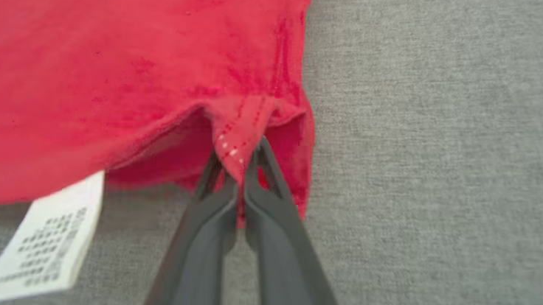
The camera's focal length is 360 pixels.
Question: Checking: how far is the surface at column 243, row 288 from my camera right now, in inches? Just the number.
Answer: 5.1

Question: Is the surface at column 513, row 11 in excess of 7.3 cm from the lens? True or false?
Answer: True

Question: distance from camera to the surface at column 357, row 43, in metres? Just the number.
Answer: 0.165

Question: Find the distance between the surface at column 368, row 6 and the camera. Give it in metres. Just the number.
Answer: 0.175

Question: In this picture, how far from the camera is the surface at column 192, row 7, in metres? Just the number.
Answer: 0.176

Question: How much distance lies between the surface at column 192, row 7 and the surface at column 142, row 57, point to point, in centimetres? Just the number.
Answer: 4.0

